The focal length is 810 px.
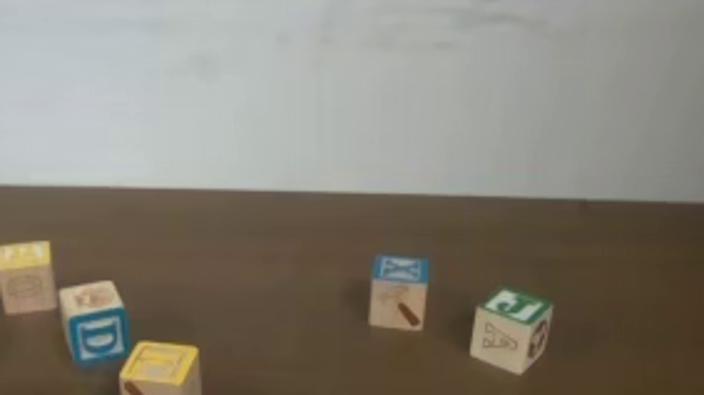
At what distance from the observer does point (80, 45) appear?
595 millimetres

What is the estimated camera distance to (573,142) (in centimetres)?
64.5

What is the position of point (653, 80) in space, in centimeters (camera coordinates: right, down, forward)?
(21.7, -8.3, 62.8)

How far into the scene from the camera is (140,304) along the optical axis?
477mm

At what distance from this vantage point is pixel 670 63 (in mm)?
624

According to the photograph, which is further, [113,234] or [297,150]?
[297,150]

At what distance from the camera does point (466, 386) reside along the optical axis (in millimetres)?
420

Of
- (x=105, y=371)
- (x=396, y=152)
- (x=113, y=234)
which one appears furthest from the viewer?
(x=396, y=152)

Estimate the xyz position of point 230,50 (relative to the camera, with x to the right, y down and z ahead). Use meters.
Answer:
(-0.091, -0.107, 0.602)

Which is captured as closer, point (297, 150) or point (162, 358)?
point (162, 358)

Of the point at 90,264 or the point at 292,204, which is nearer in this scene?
the point at 90,264

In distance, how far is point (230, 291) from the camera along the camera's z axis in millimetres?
496

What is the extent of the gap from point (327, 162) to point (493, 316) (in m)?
0.243

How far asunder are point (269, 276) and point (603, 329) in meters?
0.203

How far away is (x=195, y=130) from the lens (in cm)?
62.5

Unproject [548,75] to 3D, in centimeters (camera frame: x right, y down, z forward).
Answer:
(14.1, -8.7, 62.4)

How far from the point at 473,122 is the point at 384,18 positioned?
4.14 inches

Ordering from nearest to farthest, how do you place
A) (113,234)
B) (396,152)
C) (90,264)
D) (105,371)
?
(105,371)
(90,264)
(113,234)
(396,152)

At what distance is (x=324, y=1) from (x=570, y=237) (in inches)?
9.57

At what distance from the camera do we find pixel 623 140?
646 millimetres

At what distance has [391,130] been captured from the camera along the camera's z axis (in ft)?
2.080

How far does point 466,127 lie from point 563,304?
0.180 metres

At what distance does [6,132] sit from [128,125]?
0.098m
